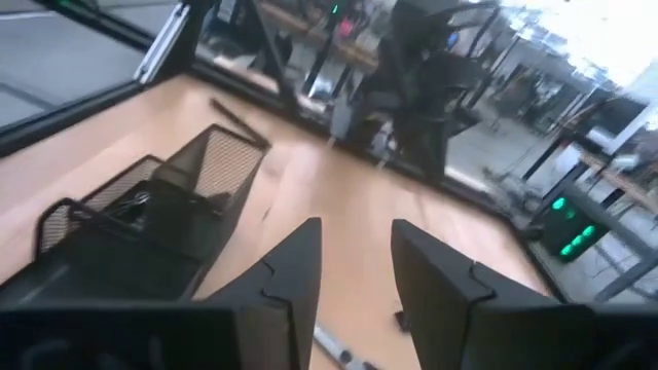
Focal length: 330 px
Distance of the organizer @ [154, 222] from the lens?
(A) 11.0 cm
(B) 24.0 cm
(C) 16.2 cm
(B) 24.0 cm
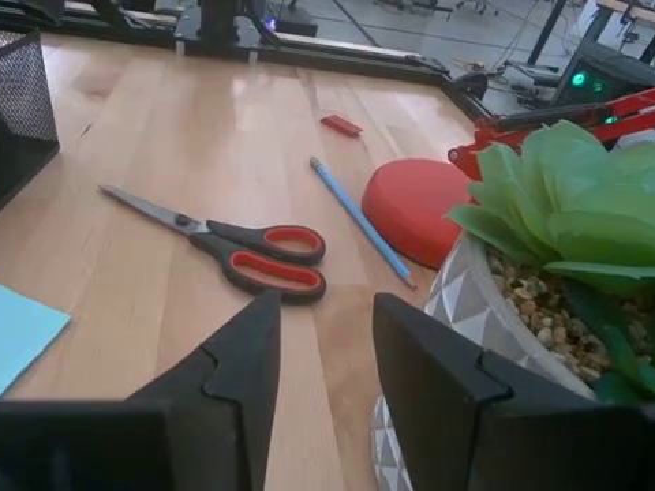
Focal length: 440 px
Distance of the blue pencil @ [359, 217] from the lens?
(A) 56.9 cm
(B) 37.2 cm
(B) 37.2 cm
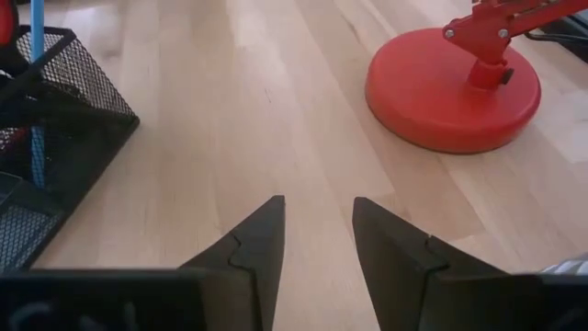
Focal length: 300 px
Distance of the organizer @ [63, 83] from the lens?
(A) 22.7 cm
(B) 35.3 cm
(A) 22.7 cm
